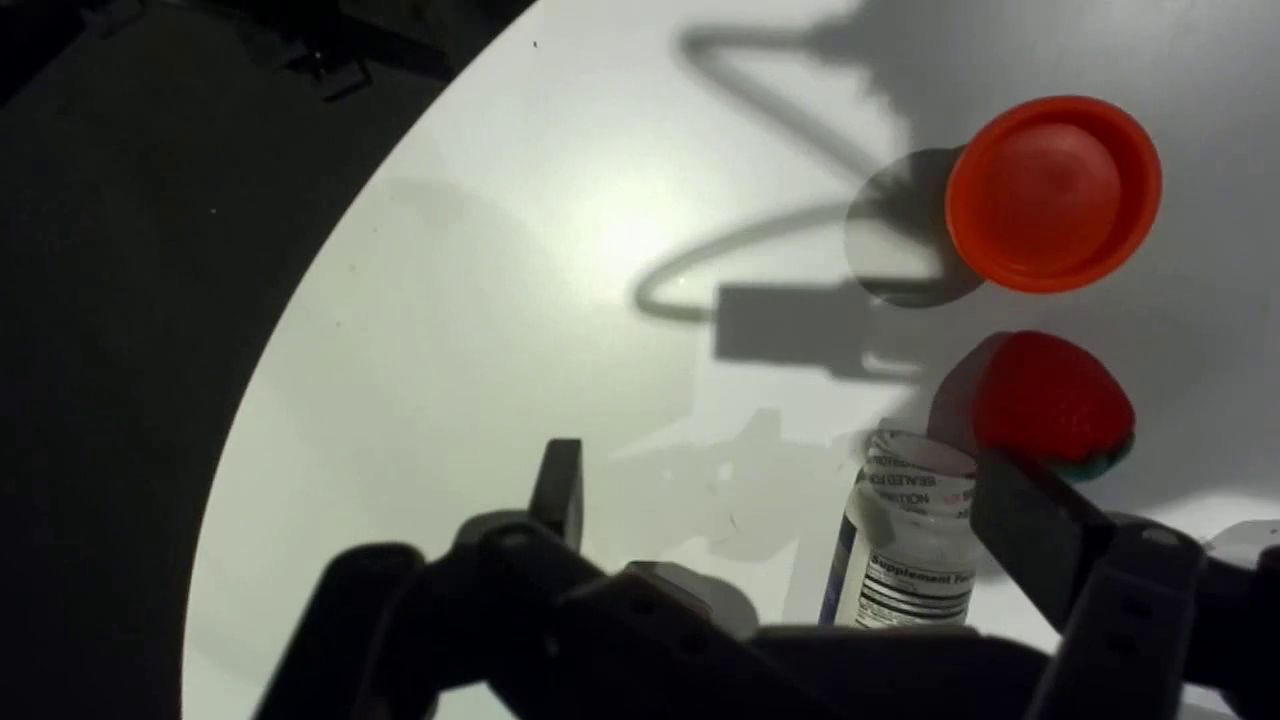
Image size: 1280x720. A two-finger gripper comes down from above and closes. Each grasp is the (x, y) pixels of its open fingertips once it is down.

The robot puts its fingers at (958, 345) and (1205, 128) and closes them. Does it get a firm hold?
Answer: Yes

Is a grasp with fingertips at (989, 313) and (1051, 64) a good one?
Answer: Yes

